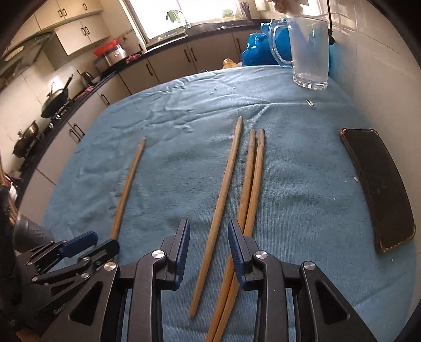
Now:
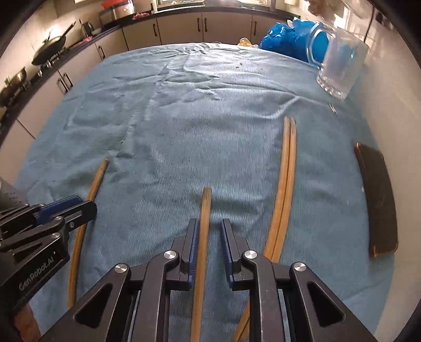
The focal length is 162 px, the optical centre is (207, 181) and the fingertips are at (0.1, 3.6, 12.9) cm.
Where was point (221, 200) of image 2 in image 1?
[192, 222]
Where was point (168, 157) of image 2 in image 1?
[151, 191]
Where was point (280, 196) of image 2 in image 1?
[241, 211]
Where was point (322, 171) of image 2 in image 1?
[298, 173]
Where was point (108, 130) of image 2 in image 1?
[109, 175]
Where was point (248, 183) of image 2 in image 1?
[214, 203]
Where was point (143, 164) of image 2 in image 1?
[133, 200]
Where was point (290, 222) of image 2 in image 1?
[256, 236]
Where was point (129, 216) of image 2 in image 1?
[124, 242]
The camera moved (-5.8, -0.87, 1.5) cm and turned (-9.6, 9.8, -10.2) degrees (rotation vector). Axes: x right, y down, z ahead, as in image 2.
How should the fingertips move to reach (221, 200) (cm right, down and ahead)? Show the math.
In image 1: (192, 222)
Lens distortion: small
With the camera's turn undone = (192, 222) rotated by (9.6, -9.8, 10.2) degrees = (159, 189)
Parallax in x = 159 − 221 = -62 px
Pixels from centre = 159 − 207 = -48 px
Depth = (focal length × move right − pixels from centre × move ahead) / parallax = (162 × (-5.8) − (-48) × 1.5) / (-62) = (-939.6 − (-72)) / (-62) = -867.6 / (-62) = 14.0 cm
Right of the camera = (x − centre x) × depth / focal length = (221 − 207) × 14.0 / 162 = 1.2 cm
Down from the camera = (y − centre y) × depth / focal length = (200 − 181) × 14.0 / 162 = 1.6 cm
From the fingertips = (right, down, depth) − fingertips = (1.2, 1.6, 14.0) − (0.1, 3.6, 12.9) = (1.1, -2.0, 1.1) cm
Between the fingers? no
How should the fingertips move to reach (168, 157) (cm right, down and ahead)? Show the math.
In image 1: (151, 191)
Lens distortion: small
With the camera's turn undone = (151, 191) rotated by (9.6, -9.8, 10.2) degrees = (119, 150)
Parallax in x = 119 − 168 = -49 px
Pixels from centre = 119 − 207 = -88 px
Depth = (focal length × move right − pixels from centre × move ahead) / parallax = (162 × (-5.8) − (-88) × 1.5) / (-49) = (-939.6 − (-132)) / (-49) = -807.6 / (-49) = 16.5 cm
Right of the camera = (x − centre x) × depth / focal length = (168 − 207) × 16.5 / 162 = -4.0 cm
Down from the camera = (y − centre y) × depth / focal length = (157 − 181) × 16.5 / 162 = -2.4 cm
From the fingertips = (right, down, depth) − fingertips = (-4.0, -2.4, 16.5) − (0.1, 3.6, 12.9) = (-4.1, -6.0, 3.6) cm
Between the fingers? no
